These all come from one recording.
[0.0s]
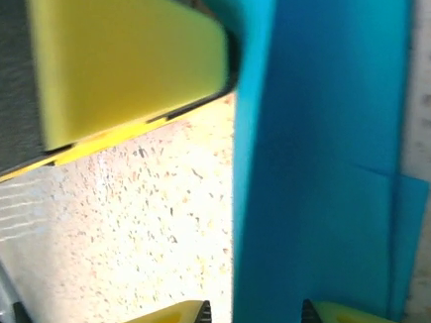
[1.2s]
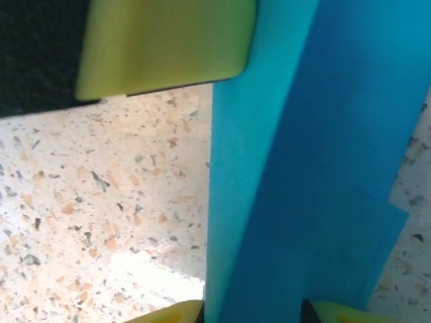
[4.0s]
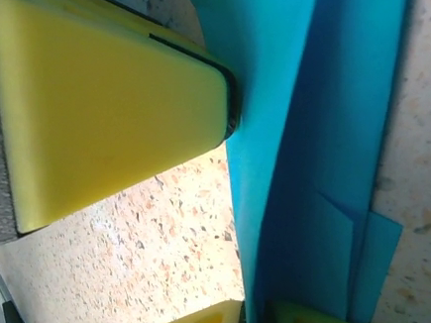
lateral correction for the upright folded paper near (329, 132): right
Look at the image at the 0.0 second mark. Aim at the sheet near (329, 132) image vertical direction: up
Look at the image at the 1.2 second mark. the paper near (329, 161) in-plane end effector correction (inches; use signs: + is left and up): (-0.6, 1.5)
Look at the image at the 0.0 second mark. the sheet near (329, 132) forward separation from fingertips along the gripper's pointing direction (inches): 0.4
